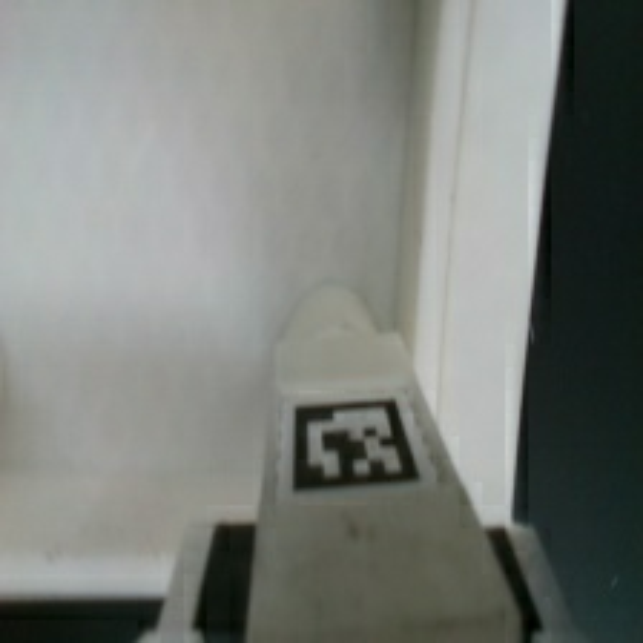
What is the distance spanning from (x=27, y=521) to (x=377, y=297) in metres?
0.107

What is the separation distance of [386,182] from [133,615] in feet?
0.379

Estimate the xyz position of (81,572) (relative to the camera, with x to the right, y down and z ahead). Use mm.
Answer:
(-64, 38, 119)

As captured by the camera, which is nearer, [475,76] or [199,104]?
[475,76]

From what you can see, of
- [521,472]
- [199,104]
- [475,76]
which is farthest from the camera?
[521,472]

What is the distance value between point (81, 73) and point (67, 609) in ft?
0.326

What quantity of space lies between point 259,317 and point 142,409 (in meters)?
0.040

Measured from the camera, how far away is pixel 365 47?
0.407 feet

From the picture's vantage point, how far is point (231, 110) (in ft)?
0.415

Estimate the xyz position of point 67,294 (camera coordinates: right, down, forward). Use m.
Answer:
(-0.076, -0.004, 0.134)

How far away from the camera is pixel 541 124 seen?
0.340 ft

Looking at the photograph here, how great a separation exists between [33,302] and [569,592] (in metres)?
0.179

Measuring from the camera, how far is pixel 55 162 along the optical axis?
12.9cm

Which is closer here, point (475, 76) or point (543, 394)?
point (475, 76)

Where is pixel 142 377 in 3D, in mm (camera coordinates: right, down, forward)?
(-56, 10, 138)

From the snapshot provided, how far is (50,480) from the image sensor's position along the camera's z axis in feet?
0.468

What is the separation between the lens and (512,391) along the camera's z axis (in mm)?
113

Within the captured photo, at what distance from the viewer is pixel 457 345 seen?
112 millimetres

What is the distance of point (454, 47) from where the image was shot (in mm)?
100

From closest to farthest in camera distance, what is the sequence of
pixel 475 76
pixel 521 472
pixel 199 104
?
pixel 475 76
pixel 199 104
pixel 521 472

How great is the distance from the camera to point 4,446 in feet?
0.461

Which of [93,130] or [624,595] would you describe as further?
[624,595]
